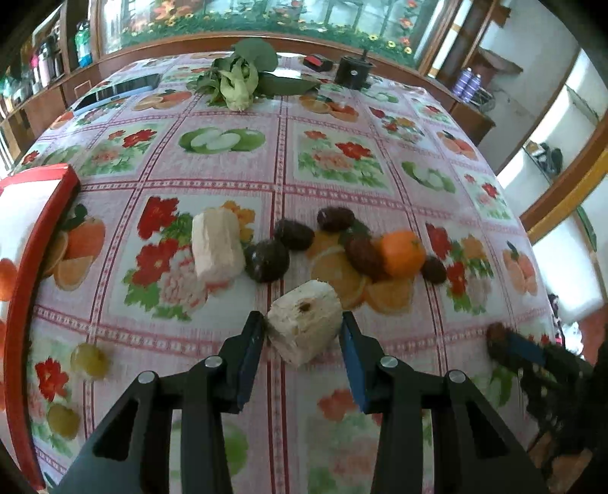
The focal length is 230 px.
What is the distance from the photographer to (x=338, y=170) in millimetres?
203

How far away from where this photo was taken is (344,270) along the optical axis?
15.5 centimetres

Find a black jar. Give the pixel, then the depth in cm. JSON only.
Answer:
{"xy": [353, 70], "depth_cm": 31.1}

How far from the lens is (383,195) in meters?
0.20

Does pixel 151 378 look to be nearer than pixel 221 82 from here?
Yes

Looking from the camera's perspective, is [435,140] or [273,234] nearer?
[273,234]

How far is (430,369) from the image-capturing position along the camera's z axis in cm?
13.1

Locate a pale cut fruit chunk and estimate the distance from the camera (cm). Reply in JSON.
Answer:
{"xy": [304, 326], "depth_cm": 10.2}

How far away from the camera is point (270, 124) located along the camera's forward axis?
0.22 metres

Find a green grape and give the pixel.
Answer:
(89, 361)

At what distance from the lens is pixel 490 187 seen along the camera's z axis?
26.9 centimetres

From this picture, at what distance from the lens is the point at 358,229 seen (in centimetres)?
17.4

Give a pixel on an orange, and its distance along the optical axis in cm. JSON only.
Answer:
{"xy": [403, 253], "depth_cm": 14.2}

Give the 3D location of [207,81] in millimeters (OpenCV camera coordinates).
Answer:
(-123, -229, 223)

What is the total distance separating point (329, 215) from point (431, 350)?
121 mm

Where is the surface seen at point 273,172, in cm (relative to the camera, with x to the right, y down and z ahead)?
(-2.4, -7.0, 18.5)

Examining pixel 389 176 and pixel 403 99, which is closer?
pixel 389 176

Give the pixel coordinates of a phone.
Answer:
[114, 93]

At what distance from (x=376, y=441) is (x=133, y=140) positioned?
0.33 m

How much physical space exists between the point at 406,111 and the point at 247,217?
0.38 metres

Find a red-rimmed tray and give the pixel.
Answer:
(23, 274)

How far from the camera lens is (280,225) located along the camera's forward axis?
5.73 inches

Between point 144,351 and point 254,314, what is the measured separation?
0.231ft
